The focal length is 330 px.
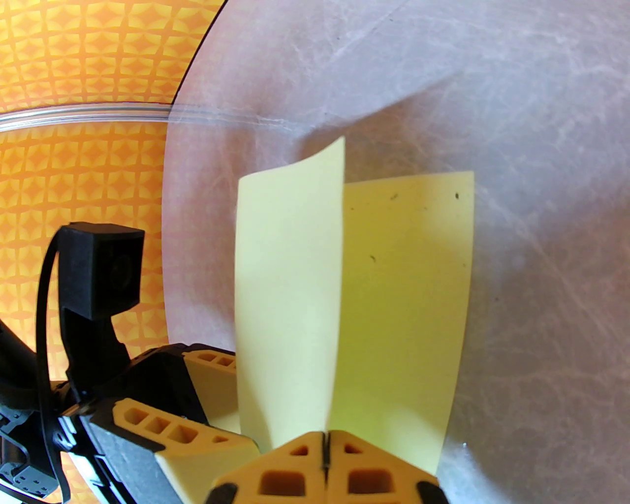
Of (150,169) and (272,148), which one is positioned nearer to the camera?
(272,148)

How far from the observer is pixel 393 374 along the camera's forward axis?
10.7cm

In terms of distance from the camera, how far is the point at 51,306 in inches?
19.32

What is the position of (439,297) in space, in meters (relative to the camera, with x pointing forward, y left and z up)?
(0.092, -0.035, -0.008)

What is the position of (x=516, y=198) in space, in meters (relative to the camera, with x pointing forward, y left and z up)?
(0.069, -0.048, 0.018)

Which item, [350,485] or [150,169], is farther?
[150,169]

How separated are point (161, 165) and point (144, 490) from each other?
0.685 metres

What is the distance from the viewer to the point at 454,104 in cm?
8.1

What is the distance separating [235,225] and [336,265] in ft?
0.483

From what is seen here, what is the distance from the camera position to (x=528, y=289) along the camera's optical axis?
0.068 meters

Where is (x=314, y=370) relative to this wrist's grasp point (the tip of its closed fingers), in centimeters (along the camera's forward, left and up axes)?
(1.6, 0.4, 1.6)

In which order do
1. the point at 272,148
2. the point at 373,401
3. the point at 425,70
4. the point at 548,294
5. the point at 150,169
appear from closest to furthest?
the point at 548,294
the point at 425,70
the point at 373,401
the point at 272,148
the point at 150,169

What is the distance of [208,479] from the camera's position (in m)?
0.096

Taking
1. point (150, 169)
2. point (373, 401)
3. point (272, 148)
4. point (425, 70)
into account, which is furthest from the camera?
point (150, 169)

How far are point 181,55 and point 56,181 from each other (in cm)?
36.5

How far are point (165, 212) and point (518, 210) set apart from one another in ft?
1.880

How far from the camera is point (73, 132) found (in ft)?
1.632

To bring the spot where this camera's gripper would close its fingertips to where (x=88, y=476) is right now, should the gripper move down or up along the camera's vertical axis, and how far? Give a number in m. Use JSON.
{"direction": "down", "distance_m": 0.050}

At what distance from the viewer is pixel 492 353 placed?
77 millimetres

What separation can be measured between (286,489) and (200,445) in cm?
4.3

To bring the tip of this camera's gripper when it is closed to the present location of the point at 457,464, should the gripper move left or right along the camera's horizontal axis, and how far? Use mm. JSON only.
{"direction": "right", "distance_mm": 41}

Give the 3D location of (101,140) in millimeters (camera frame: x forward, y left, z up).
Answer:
(543, 472, 281)

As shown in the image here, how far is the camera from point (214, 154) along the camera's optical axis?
0.889ft

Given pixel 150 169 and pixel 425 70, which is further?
pixel 150 169

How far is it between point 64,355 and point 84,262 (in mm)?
605

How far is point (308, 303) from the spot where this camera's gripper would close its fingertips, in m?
0.042

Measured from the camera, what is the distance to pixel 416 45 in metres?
0.088
